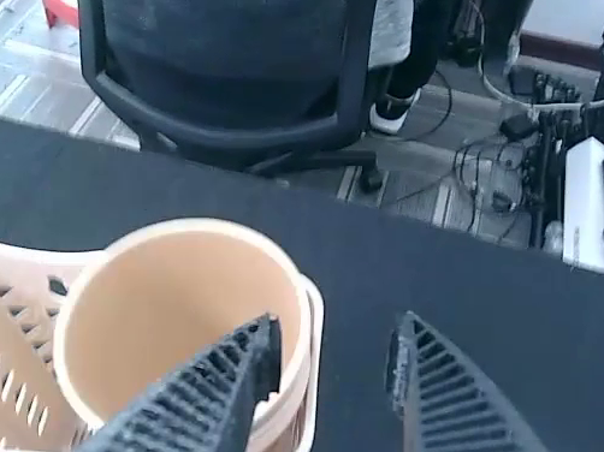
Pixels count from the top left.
<question>What's the distance from my viewpoint to the office chair at x=223, y=31? Answer in a sentence.</question>
<answer>Along the camera's viewing axis, the office chair at x=223, y=31 is 725 mm out.</answer>
<question>dist the office chair at x=223, y=31 to the point at x=420, y=113? Answer in a sentence.</question>
<answer>The distance separating the office chair at x=223, y=31 and the point at x=420, y=113 is roughly 875 mm.</answer>
<question>I'd like the distance from the camera to the point at x=365, y=406. Answer in a sentence.</question>
<answer>From where the picture was taken, the point at x=365, y=406 is about 332 mm away.</answer>
<question>What's the camera depth reading for the point at x=178, y=416? Answer in a sentence.</question>
<answer>The point at x=178, y=416 has a depth from the camera of 96 mm.</answer>
<question>Is the point at x=484, y=33 less than 900 mm from the camera?</question>
<answer>no</answer>
<question>If I'm looking through this camera, how far away is the point at x=563, y=75? Answer in a sentence.</question>
<answer>From the viewpoint of this photo, the point at x=563, y=75 is 1580 mm away.</answer>
